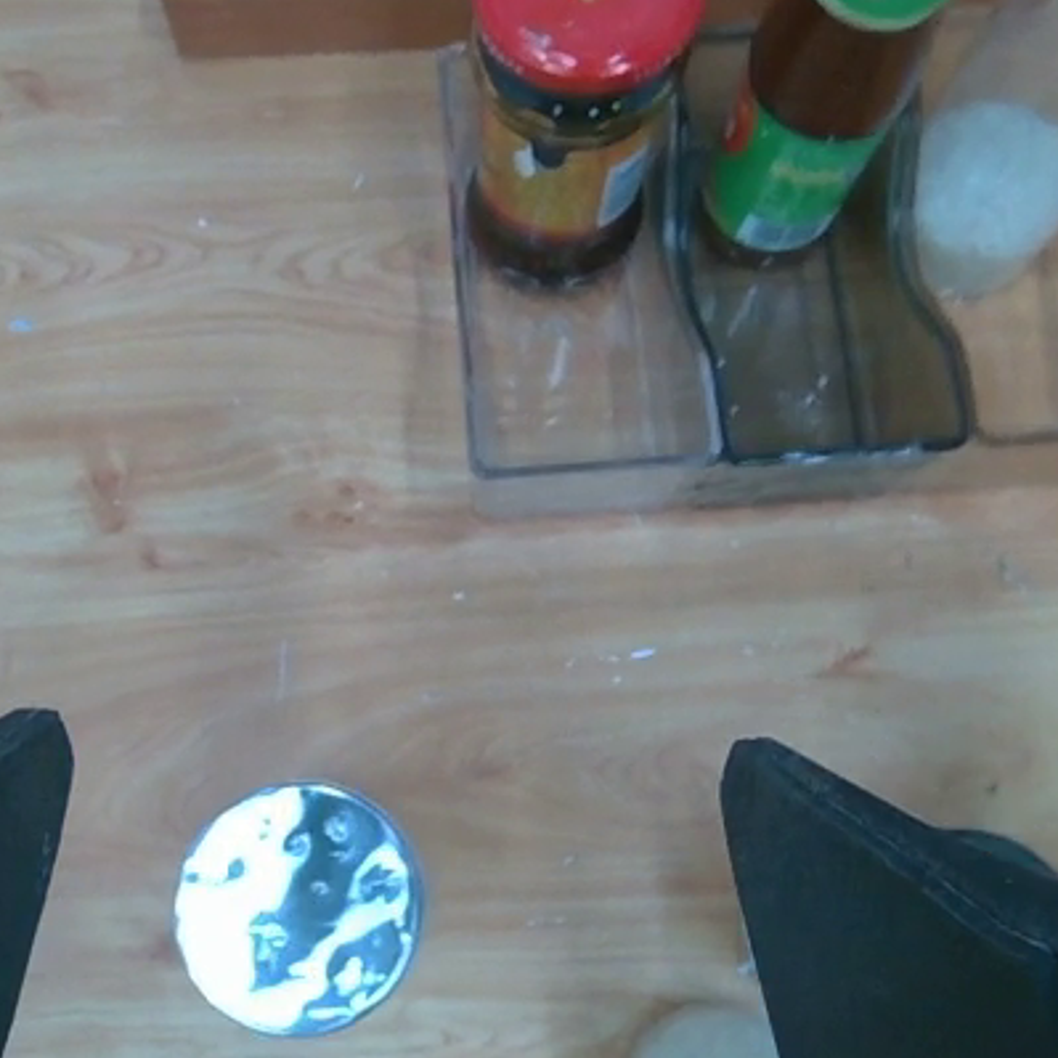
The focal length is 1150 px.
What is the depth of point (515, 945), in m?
0.401
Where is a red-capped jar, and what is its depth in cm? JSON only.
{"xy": [584, 19], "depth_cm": 31.4}
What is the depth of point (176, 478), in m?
0.439
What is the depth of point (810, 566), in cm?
42.5
